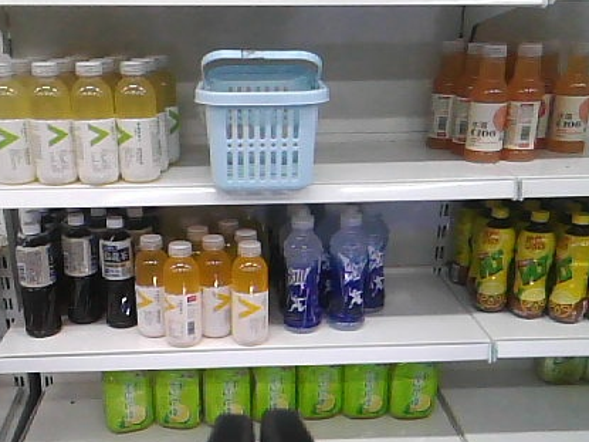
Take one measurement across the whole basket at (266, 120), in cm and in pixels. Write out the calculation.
Actual span ≈ 16.5 cm
Edges: (205, 120), (317, 120)
Apparent span = 317 - 205 = 112 px
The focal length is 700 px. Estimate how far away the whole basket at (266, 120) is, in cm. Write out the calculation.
Depth = focal length · actual span / apparent span = 700 · 16.5 / 112 = 103.1 cm
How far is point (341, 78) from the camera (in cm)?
141.6
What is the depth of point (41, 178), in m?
1.115
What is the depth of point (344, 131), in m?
1.446
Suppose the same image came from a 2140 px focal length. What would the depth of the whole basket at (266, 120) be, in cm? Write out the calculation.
Depth = focal length · actual span / apparent span = 2140 · 16.5 / 112 = 315.3 cm
